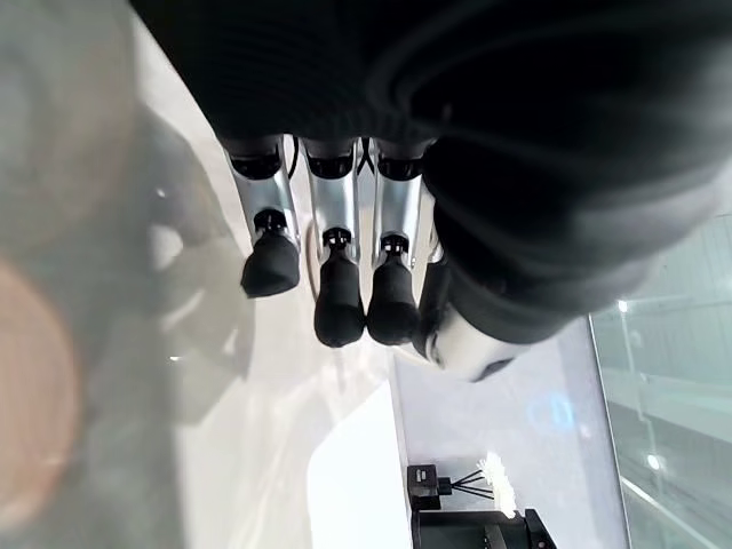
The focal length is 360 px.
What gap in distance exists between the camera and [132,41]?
0.140m

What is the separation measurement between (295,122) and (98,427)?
111mm

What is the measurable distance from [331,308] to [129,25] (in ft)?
0.454

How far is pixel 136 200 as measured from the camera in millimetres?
132

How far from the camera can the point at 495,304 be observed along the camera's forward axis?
0.086 meters

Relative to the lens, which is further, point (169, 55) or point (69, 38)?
point (69, 38)

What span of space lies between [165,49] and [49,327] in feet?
0.298

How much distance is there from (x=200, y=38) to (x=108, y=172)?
0.090 m

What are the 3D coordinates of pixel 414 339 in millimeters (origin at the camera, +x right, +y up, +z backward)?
(16, -16, -134)

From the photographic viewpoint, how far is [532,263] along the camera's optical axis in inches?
2.61

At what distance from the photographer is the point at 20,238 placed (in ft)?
0.337

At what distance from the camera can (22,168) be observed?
0.104 metres

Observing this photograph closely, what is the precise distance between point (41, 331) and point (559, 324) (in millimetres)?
144

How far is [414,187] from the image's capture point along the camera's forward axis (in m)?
0.127

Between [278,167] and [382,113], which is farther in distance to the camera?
[278,167]

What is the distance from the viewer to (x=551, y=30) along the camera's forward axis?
1.66 inches

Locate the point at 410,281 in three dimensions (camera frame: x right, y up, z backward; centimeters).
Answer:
(1.4, 0.6, -13.7)

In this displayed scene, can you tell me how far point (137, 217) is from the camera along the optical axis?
5.16 inches

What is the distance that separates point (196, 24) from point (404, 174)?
0.075 metres

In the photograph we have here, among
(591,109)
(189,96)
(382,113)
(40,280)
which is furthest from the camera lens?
(189,96)

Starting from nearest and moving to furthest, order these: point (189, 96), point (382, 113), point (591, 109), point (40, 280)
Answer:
point (591, 109) → point (382, 113) → point (40, 280) → point (189, 96)

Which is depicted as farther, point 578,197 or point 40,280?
point 40,280

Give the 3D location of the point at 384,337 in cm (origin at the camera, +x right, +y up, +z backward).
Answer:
(0.4, -1.4, -12.4)
